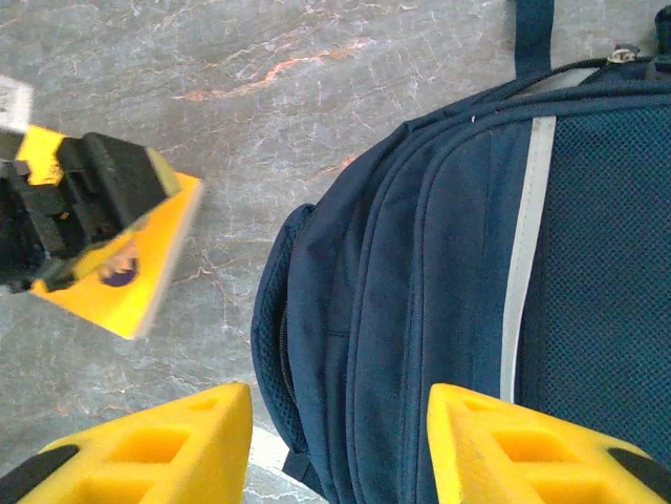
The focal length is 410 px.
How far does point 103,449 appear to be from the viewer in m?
0.063

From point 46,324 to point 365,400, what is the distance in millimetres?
330

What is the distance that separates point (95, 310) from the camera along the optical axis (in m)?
0.346

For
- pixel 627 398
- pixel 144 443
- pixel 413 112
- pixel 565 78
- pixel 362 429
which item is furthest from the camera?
pixel 413 112

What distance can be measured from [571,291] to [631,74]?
0.425 feet

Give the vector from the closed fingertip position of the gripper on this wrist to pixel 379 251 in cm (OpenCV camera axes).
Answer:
(2.0, -3.4, 11.5)

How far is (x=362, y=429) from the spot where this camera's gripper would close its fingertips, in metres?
0.130

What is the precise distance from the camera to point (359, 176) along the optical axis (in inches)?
9.03

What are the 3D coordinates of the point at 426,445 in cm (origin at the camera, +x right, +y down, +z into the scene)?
(4.1, 9.2, 19.1)

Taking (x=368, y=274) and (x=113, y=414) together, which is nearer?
(x=368, y=274)

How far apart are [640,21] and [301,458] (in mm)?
398

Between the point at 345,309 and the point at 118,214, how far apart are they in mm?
142

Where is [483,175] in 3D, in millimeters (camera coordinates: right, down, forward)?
(69, -35, 197)

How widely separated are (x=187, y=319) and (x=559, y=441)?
32.1cm

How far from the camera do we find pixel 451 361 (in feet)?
0.652

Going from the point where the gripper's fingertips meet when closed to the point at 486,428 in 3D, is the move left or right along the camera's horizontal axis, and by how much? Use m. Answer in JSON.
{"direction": "right", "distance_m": 0.025}

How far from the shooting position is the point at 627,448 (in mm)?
65

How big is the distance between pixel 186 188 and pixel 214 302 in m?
0.099

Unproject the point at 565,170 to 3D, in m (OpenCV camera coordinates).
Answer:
(0.104, -0.036, 0.188)

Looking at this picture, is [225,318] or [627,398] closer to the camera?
[627,398]

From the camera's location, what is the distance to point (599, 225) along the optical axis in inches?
7.15

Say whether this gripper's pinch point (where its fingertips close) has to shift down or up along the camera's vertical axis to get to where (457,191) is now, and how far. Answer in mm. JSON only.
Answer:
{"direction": "up", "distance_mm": 63}

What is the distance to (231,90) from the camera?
1.205ft

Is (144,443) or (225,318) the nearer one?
(144,443)

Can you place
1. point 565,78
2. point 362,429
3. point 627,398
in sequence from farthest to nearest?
point 565,78 → point 362,429 → point 627,398

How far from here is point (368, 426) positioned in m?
0.209

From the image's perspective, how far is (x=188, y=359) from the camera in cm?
33.5
